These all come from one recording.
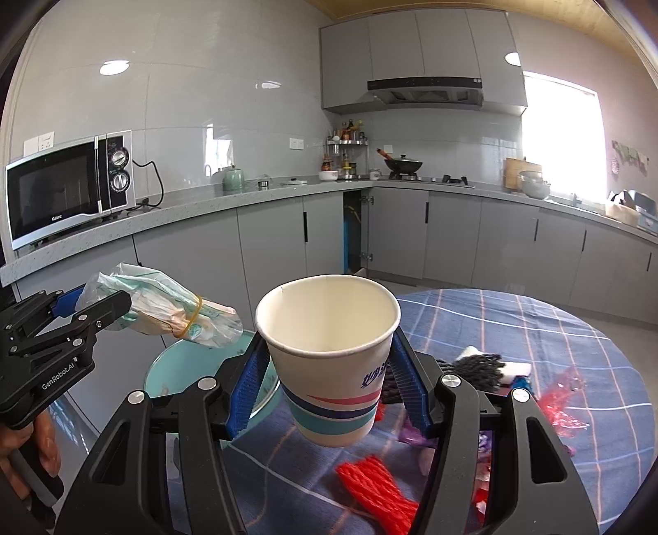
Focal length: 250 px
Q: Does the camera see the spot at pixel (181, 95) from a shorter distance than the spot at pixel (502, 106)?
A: Yes
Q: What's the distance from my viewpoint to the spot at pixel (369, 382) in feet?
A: Around 0.3ft
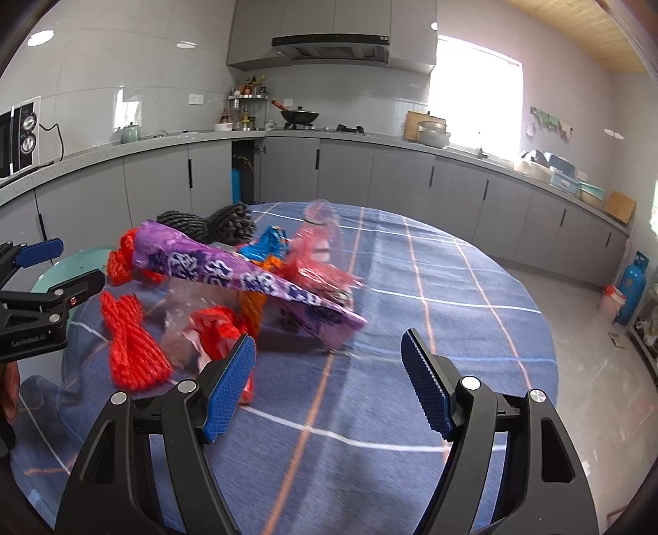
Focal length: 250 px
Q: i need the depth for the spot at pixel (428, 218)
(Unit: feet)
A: Around 5.6ft
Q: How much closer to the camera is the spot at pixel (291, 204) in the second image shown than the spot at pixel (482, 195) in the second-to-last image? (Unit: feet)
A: 2.9ft
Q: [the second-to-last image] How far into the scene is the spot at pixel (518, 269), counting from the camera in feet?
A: Around 4.5ft
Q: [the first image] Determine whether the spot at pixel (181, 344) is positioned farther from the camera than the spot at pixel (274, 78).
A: No
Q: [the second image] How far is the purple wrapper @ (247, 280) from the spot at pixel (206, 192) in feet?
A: Around 4.2ft
